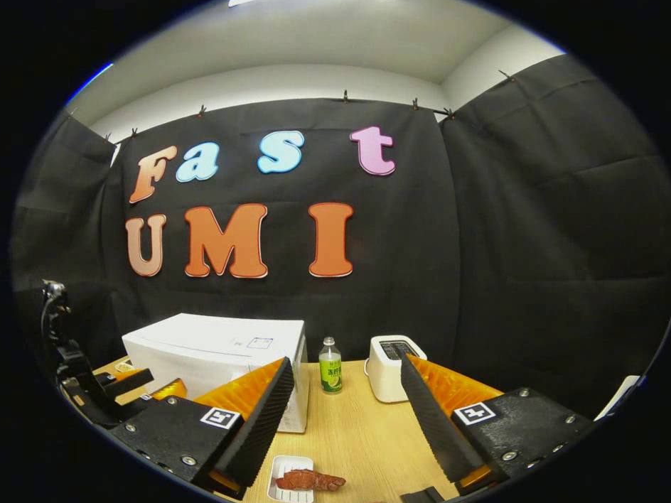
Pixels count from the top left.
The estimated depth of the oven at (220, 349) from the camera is 36.5 cm.
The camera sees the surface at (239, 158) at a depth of 82.6 cm.
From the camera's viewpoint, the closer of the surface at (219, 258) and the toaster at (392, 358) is the toaster at (392, 358).
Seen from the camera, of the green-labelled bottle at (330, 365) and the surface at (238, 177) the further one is the surface at (238, 177).
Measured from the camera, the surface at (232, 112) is 83.0 cm away.
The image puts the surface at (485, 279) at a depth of 75.8 cm.
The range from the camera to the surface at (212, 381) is 32.0 cm.
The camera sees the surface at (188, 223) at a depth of 78.1 cm.
